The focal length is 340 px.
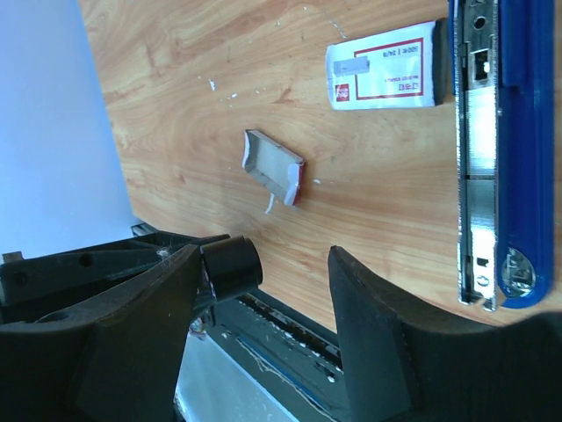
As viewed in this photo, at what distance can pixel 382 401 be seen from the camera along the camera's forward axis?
0.074m

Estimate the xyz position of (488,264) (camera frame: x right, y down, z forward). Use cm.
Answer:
(9.3, 2.4, 14.9)

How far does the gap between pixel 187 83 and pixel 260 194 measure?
6.60 inches

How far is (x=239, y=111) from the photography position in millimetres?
325

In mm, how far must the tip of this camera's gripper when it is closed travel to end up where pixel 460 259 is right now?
92

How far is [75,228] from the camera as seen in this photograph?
750mm

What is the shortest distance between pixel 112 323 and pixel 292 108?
22.5 cm

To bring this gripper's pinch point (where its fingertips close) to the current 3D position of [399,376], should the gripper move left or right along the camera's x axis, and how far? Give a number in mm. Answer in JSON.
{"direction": "right", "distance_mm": 29}

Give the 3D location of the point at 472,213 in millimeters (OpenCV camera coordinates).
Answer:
(86, 2, 150)

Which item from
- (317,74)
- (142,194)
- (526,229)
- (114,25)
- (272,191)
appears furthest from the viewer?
(142,194)

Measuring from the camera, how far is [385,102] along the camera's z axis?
18.7 centimetres

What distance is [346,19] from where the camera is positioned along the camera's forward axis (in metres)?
0.206

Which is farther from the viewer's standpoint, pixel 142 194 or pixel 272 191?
pixel 142 194

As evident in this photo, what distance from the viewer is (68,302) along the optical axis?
19.5cm

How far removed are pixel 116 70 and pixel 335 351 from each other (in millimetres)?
568

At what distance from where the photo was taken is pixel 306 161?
10.64 inches

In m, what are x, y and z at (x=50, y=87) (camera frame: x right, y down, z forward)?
(-0.457, -0.243, 0.677)

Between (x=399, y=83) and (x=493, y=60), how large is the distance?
0.175 feet

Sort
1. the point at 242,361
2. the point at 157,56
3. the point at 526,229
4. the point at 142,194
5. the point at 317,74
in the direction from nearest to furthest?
the point at 526,229 → the point at 317,74 → the point at 157,56 → the point at 242,361 → the point at 142,194

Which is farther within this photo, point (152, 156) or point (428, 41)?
point (152, 156)

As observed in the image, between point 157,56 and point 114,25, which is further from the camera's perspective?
point 114,25

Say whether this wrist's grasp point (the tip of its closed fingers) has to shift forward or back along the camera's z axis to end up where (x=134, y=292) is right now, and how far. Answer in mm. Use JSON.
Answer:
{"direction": "back", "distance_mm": 58}

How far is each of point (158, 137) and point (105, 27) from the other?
0.766 feet

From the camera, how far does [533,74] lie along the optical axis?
13.2cm

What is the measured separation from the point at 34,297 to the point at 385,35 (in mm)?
231

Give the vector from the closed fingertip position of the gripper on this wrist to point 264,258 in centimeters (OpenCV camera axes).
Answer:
(-0.8, 3.3, 21.4)

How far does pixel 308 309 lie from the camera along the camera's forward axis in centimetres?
32.4
